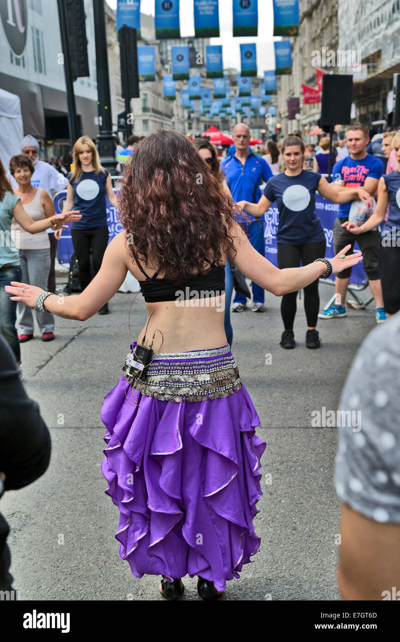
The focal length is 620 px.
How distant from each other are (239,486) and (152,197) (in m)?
1.17

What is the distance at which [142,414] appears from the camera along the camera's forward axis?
2.40 m

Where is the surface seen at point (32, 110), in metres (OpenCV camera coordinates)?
(-4.87, -6.11, 18.03)

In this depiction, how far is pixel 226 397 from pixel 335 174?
5.47m

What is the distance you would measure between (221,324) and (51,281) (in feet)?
17.6

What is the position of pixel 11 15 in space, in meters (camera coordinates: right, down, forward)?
(-4.92, -8.00, 16.22)

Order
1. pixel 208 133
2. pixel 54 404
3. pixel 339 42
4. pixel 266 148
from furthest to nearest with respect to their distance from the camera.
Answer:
1. pixel 339 42
2. pixel 208 133
3. pixel 266 148
4. pixel 54 404

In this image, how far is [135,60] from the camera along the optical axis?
1403 cm

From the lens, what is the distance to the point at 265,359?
6066mm

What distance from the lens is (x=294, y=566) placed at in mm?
2879

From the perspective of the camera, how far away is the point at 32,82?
1823 centimetres

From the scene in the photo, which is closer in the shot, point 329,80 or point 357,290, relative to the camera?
point 357,290

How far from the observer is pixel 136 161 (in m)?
2.34

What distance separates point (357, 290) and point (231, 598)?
6.15 m

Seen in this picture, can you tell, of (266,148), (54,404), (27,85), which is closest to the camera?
(54,404)

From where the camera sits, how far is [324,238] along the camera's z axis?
20.5 feet

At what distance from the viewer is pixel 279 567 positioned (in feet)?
9.45

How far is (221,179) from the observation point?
15.6ft

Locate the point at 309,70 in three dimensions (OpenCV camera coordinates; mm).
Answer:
(12518, -28594, 70812)

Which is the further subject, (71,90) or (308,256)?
(71,90)

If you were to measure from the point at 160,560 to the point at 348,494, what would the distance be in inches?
66.8

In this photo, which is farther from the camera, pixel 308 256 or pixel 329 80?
pixel 329 80
